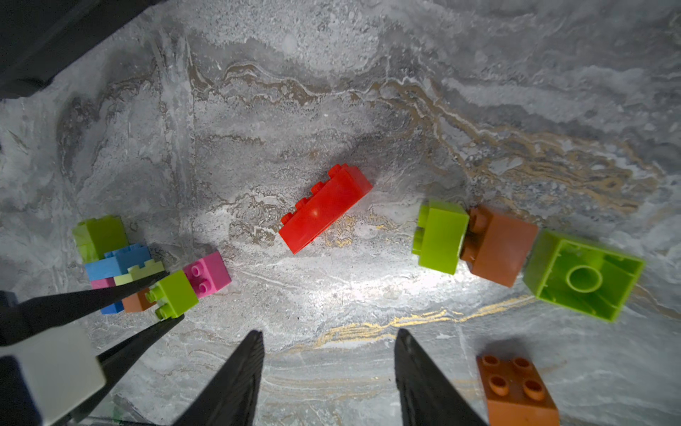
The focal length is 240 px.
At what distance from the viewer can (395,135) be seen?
15.7cm

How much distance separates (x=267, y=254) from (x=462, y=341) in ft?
0.532

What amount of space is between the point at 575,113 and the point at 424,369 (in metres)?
0.145

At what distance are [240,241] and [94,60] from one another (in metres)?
0.242

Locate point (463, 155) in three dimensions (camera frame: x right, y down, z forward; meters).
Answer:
(0.081, -0.030, 0.145)

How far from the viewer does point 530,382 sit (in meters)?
0.135

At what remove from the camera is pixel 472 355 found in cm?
16.4

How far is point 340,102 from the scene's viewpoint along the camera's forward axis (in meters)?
0.166

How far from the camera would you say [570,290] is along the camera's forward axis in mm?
125

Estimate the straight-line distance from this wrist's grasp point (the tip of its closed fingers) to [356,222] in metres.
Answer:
0.093

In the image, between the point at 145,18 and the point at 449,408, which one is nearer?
the point at 449,408

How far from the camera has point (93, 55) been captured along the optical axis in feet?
0.818

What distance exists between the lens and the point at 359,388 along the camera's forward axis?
0.201 m

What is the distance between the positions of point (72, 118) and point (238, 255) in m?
0.265

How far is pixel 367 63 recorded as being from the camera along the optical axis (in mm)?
155

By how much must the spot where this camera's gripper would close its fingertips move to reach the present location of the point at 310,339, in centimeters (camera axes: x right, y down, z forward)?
(-1.8, 5.7, 11.5)

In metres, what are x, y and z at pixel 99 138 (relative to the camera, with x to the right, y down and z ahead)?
(-0.261, -0.073, 0.268)

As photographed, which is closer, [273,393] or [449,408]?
[449,408]

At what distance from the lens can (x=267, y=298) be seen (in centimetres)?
22.0

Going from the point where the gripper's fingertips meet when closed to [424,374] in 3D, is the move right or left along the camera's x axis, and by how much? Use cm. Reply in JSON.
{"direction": "right", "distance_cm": 2.7}

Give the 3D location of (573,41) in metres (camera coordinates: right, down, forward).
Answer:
(0.122, -0.078, 0.120)

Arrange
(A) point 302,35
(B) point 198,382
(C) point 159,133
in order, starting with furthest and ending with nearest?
(B) point 198,382 > (C) point 159,133 > (A) point 302,35

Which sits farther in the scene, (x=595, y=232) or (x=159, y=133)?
(x=159, y=133)

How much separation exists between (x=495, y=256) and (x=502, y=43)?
107 millimetres

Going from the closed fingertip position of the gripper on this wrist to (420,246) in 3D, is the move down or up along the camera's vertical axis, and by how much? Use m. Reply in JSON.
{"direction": "up", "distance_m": 0.030}

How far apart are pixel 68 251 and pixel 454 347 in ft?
1.599

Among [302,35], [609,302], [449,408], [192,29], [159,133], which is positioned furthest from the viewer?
[159,133]
